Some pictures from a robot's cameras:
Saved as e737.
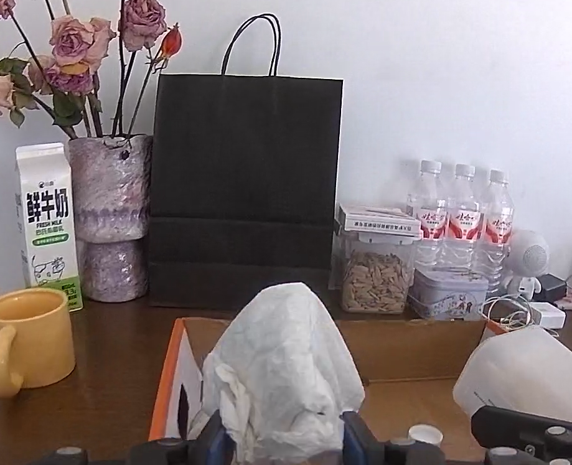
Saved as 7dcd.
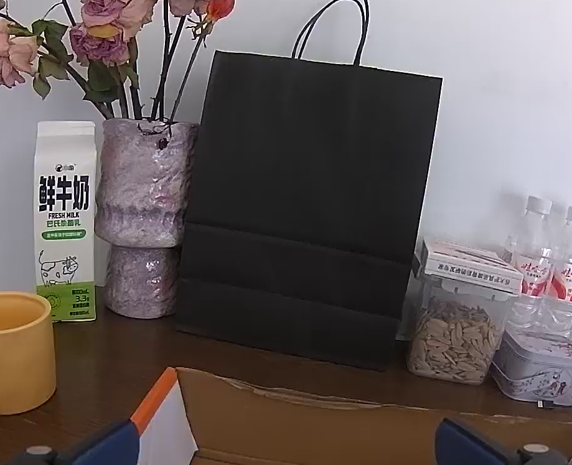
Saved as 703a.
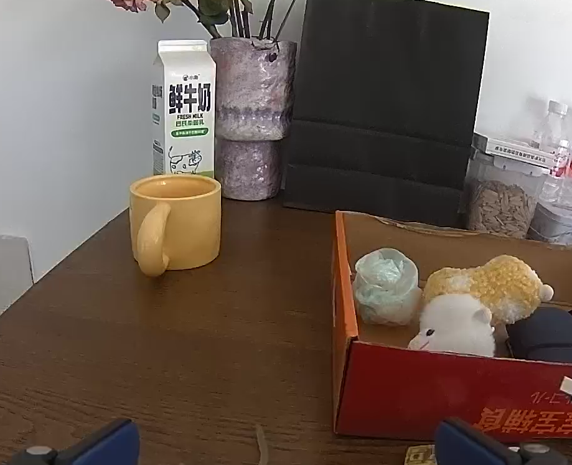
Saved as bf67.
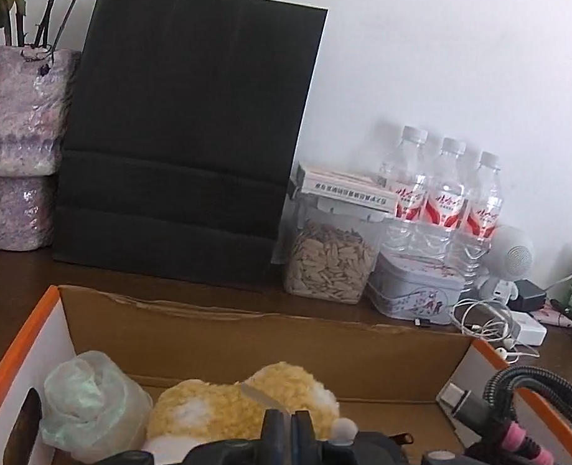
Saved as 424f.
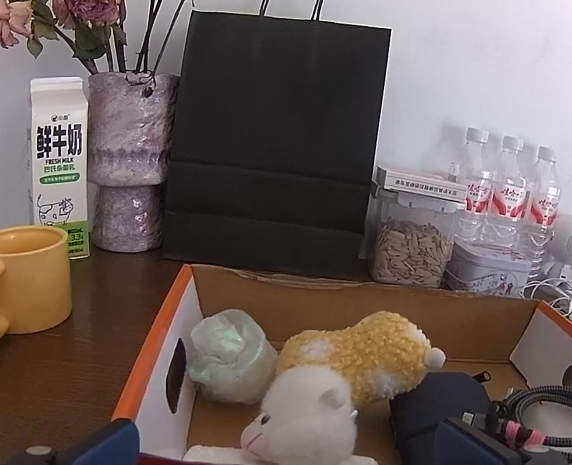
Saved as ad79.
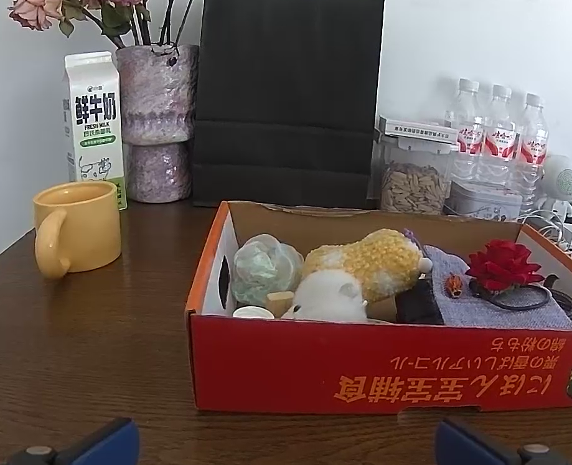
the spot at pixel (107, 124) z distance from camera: 60.5 cm
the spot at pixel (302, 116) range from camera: 64.2 cm
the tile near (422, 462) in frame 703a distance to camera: 22.8 cm
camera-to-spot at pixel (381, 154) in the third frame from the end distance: 62.5 cm
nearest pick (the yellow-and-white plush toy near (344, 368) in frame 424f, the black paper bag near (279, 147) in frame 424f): the yellow-and-white plush toy
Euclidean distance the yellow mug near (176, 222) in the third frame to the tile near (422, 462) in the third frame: 30.7 cm
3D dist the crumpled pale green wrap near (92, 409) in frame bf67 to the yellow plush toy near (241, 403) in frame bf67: 7.6 cm
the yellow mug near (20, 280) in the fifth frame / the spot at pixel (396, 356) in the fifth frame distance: 30.6 cm
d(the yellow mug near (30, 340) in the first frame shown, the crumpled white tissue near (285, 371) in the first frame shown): 36.5 cm
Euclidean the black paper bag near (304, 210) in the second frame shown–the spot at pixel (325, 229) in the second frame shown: 3.1 cm
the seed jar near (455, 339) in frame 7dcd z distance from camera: 47.7 cm
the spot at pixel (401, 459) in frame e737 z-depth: 9.2 cm
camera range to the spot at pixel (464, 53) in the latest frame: 70.0 cm
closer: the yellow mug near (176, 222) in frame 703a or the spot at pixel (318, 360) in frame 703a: the spot at pixel (318, 360) in frame 703a
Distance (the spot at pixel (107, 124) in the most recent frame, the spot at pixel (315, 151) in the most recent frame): 29.3 cm
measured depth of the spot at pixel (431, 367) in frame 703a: 23.6 cm
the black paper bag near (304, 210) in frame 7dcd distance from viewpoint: 49.5 cm
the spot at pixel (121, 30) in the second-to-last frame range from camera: 50.0 cm
